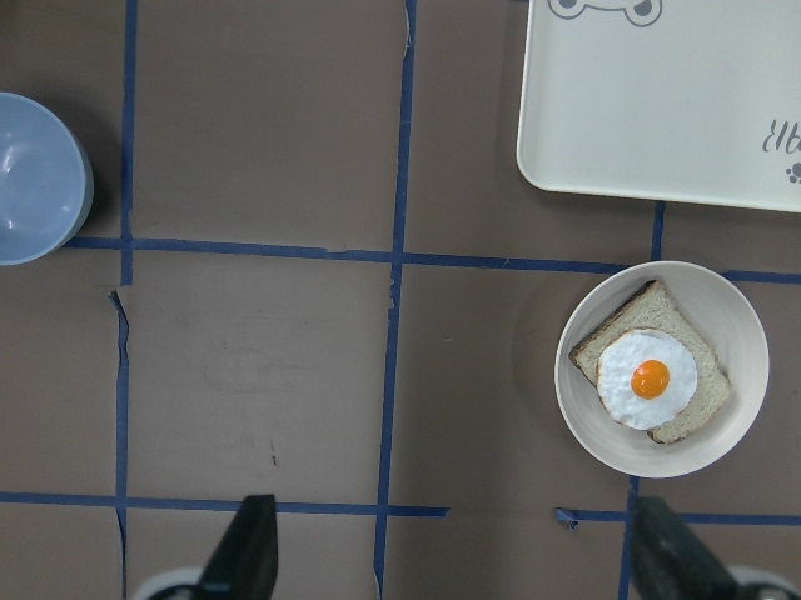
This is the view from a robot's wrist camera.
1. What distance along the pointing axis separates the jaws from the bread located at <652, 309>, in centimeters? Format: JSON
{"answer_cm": 36.7}
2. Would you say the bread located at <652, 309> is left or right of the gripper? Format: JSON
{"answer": "right"}
